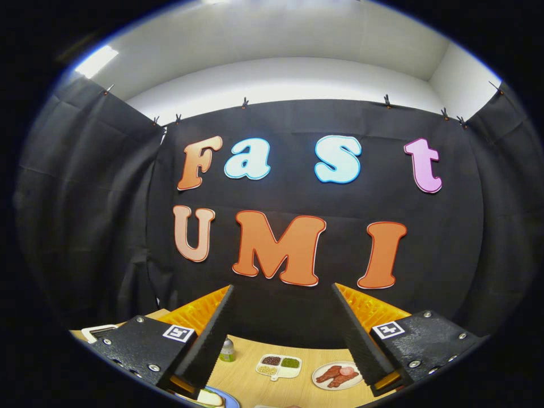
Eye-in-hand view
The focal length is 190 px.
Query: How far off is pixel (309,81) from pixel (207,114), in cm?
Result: 71.7 centimetres
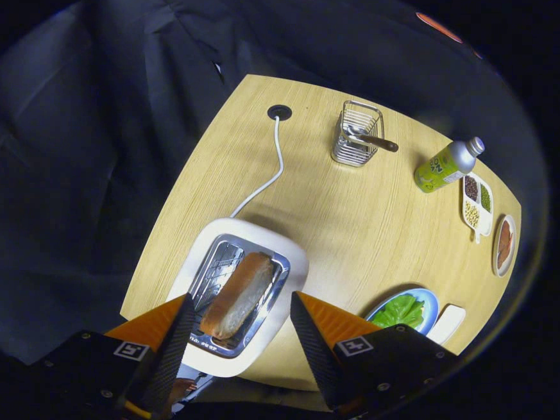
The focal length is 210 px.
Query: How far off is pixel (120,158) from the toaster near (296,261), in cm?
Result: 66.0 centimetres
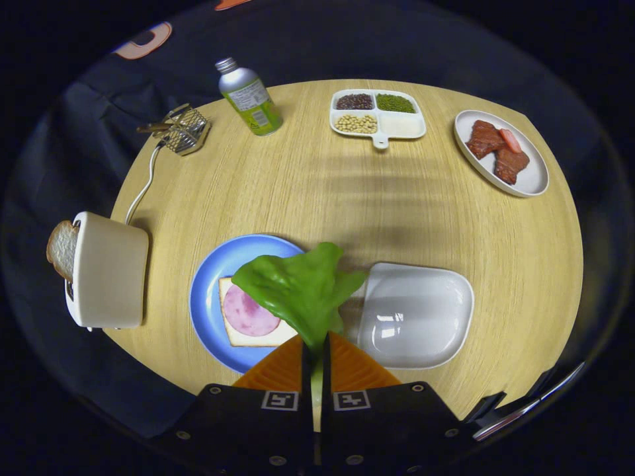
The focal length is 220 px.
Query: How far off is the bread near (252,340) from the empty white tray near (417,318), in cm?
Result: 20.7 centimetres
